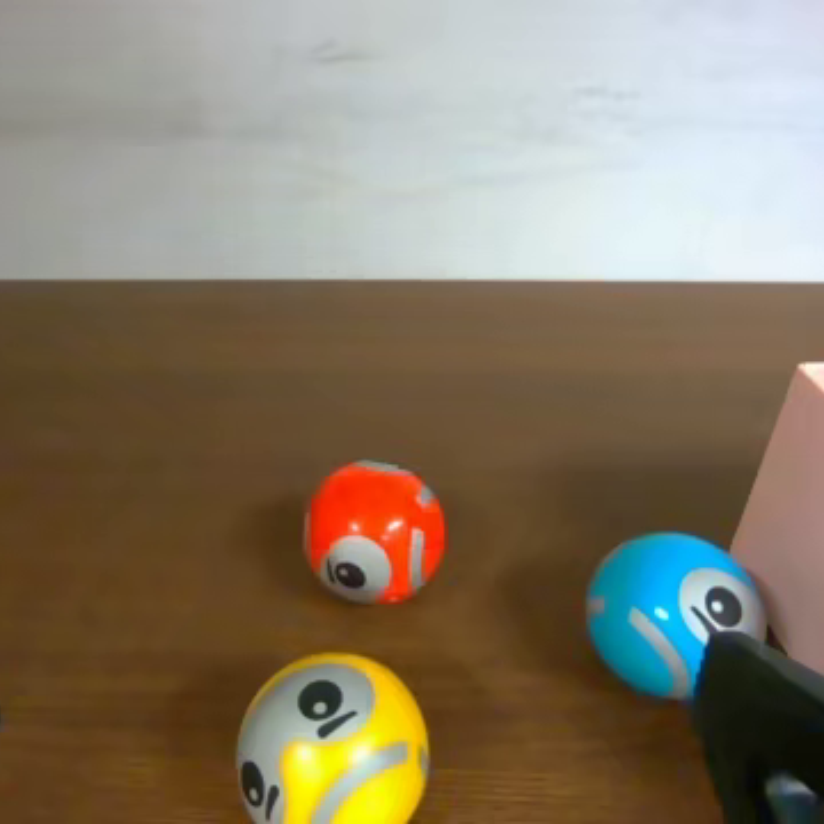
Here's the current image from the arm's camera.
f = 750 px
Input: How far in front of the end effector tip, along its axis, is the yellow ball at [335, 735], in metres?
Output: The yellow ball at [335, 735]: 0.073m.
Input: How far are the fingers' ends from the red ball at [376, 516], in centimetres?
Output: Looks like 19.6cm.
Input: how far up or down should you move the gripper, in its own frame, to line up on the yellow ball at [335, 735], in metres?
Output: It's 0.096m down.
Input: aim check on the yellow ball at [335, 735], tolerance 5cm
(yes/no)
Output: No.
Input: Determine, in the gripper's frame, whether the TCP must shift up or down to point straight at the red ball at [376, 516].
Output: Go down.
